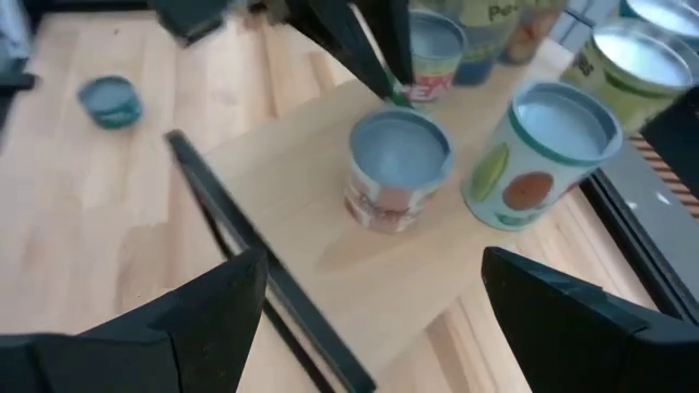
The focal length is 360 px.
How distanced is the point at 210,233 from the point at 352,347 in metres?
0.242

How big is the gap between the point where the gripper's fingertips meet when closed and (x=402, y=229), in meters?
0.148

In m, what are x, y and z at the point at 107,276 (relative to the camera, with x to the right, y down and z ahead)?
(-0.242, 0.079, 0.355)

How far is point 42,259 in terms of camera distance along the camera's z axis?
357 mm

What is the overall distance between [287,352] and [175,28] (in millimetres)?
289

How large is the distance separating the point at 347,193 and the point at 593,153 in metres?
0.151

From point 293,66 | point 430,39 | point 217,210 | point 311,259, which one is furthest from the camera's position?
point 293,66

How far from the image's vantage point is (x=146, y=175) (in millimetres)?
421

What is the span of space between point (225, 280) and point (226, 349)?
0.049ft

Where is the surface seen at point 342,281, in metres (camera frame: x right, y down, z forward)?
(-0.003, 0.054, 0.231)

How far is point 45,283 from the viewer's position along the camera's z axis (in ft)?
1.132

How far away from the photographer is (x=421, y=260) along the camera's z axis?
0.244 metres

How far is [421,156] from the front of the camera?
22.2 centimetres

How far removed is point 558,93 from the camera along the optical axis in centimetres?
22.6

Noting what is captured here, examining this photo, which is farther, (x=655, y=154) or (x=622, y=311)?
(x=655, y=154)

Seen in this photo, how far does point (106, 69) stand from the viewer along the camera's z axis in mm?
506

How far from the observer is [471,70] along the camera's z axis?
322 mm

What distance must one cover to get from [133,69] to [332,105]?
0.374m

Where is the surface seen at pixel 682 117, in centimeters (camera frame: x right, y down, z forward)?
(177.7, -42.8, 185.8)

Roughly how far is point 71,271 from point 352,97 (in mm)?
329

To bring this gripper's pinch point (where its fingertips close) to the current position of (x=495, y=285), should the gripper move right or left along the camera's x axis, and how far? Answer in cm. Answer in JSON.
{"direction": "right", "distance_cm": 3.2}

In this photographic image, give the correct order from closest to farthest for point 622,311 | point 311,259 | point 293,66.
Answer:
1. point 622,311
2. point 311,259
3. point 293,66

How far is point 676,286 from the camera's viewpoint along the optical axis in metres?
0.399

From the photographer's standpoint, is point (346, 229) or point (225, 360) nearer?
point (225, 360)

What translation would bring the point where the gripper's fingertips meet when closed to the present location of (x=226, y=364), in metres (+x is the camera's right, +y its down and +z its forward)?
(-0.037, 0.018, -0.032)

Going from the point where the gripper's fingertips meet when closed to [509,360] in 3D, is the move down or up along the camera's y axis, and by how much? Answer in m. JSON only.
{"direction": "down", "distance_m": 0.144}

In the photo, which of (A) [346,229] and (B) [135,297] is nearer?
(A) [346,229]
